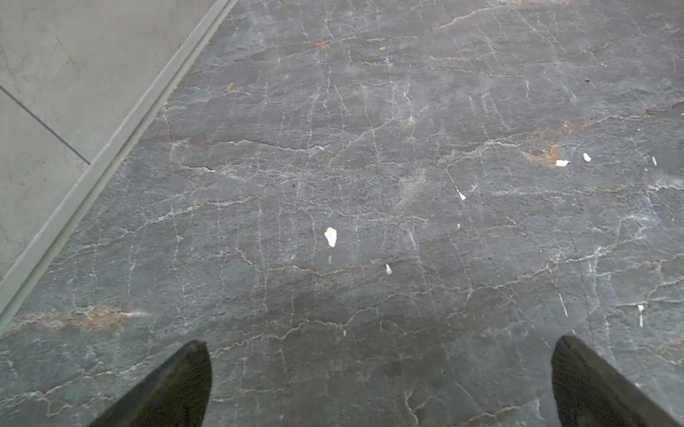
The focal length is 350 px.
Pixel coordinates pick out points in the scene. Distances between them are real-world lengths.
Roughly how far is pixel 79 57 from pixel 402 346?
0.32 meters

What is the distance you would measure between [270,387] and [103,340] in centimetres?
8.5

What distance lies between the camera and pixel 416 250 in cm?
16.9

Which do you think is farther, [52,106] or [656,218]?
[52,106]

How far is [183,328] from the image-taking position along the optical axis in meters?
0.18

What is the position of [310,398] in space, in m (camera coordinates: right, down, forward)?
(-0.011, 0.067, 0.150)

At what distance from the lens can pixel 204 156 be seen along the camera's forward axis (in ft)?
0.75

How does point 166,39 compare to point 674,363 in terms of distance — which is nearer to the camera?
point 674,363

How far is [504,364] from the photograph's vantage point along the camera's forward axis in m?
0.14

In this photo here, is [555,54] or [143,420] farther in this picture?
[555,54]

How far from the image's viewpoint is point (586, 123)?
183 millimetres

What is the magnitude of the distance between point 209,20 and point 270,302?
0.29m

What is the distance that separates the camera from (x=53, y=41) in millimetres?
269

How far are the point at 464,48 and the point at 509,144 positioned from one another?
0.09 m

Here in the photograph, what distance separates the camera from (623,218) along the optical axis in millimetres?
154

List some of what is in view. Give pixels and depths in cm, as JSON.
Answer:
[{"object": "floor", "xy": [423, 142], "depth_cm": 20.0}]

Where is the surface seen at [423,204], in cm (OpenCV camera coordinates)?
(4.4, -0.5, 18.0)

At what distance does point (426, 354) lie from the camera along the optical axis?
148 mm
